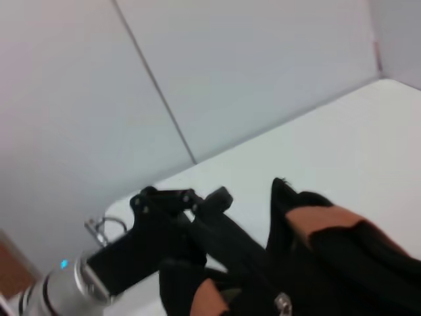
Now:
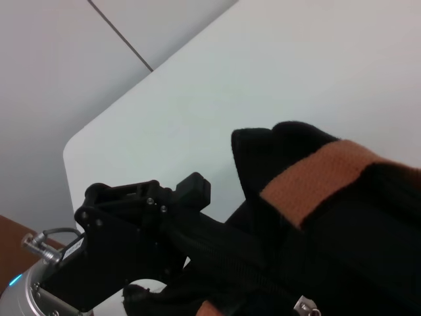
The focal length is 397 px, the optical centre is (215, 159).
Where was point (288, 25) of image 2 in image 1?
[313, 149]
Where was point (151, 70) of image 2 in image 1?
[195, 163]
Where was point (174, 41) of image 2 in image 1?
[219, 145]
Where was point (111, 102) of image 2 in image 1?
[155, 182]
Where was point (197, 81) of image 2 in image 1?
[232, 176]
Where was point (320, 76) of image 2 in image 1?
[333, 188]
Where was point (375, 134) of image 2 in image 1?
hidden
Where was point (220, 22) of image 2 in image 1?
[259, 138]
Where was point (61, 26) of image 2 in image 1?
[138, 114]
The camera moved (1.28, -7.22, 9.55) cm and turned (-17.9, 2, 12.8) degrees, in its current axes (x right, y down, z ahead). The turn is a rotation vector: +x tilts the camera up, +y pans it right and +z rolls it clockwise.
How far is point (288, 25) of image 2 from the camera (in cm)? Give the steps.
Same point in image 1: (313, 149)
Lens distortion: small
Without the rotation = (313, 149) rotated by (17.9, -2, -12.8) degrees = (285, -1)
Shift in y = -1 − 25 = -26 px
Pixels from centre = -1 − 159 = -160 px
Depth = (focal length × move down − pixels from centre × move ahead) ÷ shift = (397 × (-7.22) − (-160) × 9.55) ÷ (-26) = (-2866.34 − (-1528)) ÷ (-26) = -1338.34 ÷ (-26) = 51.5 cm
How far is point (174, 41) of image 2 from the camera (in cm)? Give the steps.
Same point in image 1: (219, 145)
Lens distortion: small
Without the rotation = (219, 145) rotated by (17.9, -2, -12.8) degrees = (187, 17)
Shift in y = 17 − 41 = -24 px
Pixels from centre = 17 − 159 = -142 px
Depth = (focal length × move down − pixels from centre × move ahead) ÷ shift = (397 × (-7.22) − (-142) × 9.55) ÷ (-24) = (-2866.34 − (-1356.1)) ÷ (-24) = -1510.24 ÷ (-24) = 62.9 cm
